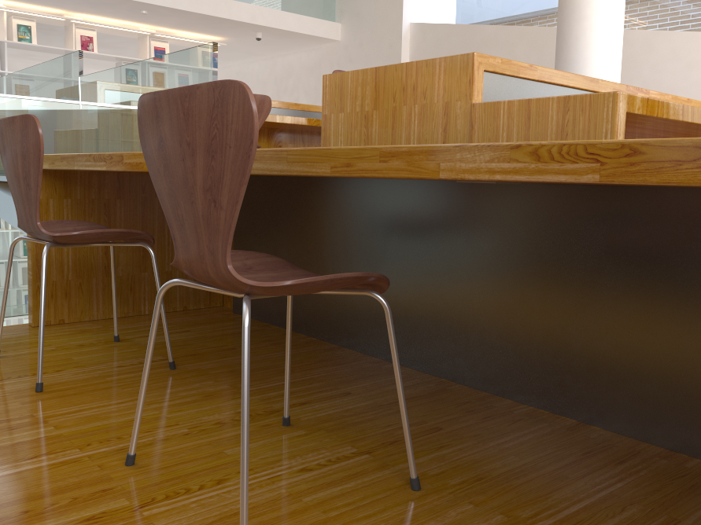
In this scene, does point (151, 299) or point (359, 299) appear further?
point (151, 299)

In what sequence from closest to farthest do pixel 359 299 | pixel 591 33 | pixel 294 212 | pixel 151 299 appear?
pixel 359 299 → pixel 294 212 → pixel 151 299 → pixel 591 33

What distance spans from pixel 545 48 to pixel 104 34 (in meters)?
5.70

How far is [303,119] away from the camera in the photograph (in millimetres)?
4622

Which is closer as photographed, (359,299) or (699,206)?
(699,206)

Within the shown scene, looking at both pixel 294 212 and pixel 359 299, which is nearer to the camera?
pixel 359 299

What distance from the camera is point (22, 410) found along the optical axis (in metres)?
1.63

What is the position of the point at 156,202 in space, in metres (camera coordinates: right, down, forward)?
(-0.75, -0.24, 2.73)

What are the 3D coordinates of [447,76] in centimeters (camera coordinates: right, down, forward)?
(31, -59, 220)

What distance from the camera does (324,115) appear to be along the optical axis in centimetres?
269

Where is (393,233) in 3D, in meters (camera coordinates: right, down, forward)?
(0.13, -0.09, 2.09)

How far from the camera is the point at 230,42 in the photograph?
9.32 m

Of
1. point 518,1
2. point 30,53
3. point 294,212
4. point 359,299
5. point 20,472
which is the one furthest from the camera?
point 30,53

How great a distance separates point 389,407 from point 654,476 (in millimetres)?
617

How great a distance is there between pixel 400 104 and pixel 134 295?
1.26 metres

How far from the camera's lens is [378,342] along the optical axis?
2.18m

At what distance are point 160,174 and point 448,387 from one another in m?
1.03

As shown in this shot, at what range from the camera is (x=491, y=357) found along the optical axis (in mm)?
1836

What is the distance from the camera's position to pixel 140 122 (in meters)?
1.25

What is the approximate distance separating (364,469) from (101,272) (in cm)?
163

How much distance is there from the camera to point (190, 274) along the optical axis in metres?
1.22

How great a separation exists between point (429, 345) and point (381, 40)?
7.04m

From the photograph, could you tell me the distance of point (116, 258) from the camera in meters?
2.65
